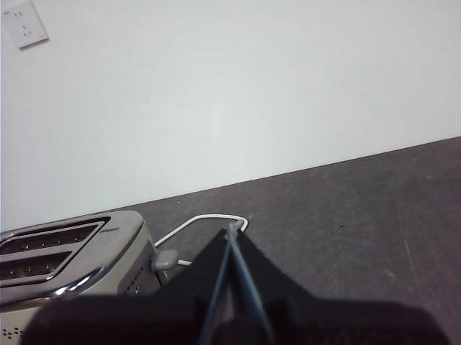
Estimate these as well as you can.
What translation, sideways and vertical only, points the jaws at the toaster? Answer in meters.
0.135 metres to the left; 0.123 metres down

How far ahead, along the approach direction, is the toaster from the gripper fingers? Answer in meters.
about 0.158 metres

